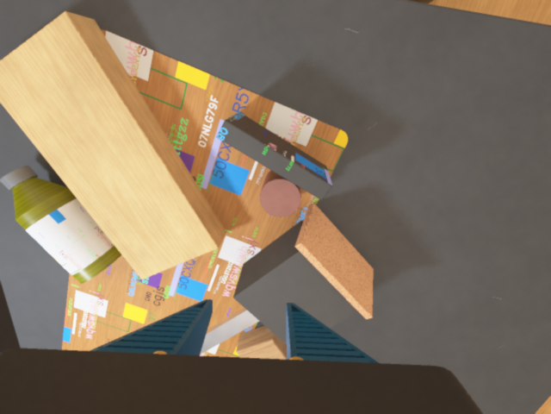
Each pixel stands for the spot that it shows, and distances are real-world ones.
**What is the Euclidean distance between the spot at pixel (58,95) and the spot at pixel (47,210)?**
5 inches

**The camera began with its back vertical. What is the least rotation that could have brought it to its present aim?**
66°

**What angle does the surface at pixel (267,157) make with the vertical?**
90°

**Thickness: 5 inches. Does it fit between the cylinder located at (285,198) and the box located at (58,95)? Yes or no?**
no

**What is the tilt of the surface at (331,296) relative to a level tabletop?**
0°

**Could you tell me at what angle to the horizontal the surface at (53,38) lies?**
0°

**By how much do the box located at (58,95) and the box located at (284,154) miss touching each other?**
3 inches

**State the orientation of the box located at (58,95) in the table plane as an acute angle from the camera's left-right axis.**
64°

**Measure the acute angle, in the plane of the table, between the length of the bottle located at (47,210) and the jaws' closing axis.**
57°

